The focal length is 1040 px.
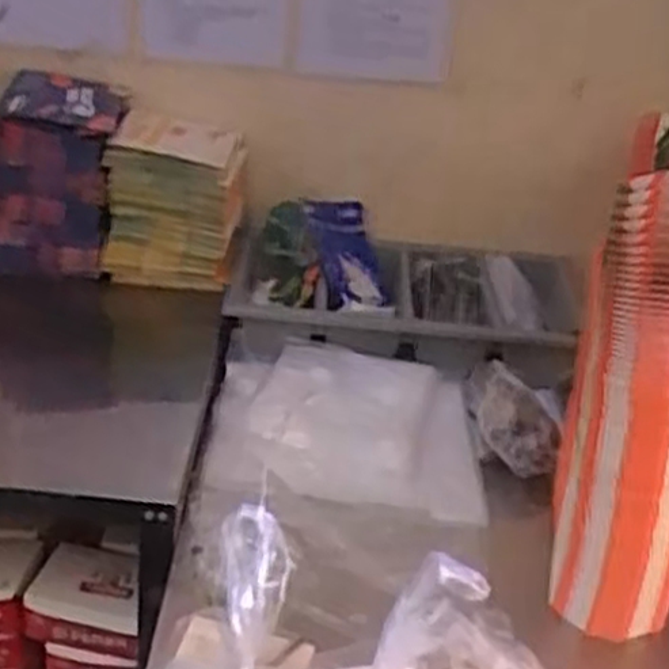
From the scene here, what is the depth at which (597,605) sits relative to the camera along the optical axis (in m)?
0.975

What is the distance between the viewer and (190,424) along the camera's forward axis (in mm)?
1499

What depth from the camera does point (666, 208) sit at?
92.9cm

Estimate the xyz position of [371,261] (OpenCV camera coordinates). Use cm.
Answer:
(5.7, -11.4, 161.7)

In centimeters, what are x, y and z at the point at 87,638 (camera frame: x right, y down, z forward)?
(-28.9, 35.6, 120.0)

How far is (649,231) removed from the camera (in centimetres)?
95.2

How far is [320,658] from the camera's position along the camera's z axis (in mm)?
851

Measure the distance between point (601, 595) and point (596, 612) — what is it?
0.74 inches

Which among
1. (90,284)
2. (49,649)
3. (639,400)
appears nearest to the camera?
(639,400)

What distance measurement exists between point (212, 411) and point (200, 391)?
211mm

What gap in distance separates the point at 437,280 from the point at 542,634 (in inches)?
25.33

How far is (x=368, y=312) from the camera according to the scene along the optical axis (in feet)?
4.669

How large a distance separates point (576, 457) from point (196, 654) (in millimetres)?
441

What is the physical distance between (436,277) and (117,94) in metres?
0.542

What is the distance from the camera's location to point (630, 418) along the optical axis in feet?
3.104

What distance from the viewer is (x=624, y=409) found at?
948 millimetres

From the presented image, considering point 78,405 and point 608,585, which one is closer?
point 608,585

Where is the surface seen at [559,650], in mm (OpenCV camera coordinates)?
(231, 324, 1074)

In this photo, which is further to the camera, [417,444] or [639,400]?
[417,444]

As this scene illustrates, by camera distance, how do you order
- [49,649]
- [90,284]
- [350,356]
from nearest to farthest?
[49,649], [350,356], [90,284]

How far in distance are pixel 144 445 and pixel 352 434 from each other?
1.372 ft

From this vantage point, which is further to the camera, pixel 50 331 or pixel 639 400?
pixel 50 331

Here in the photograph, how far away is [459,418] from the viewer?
4.366 ft
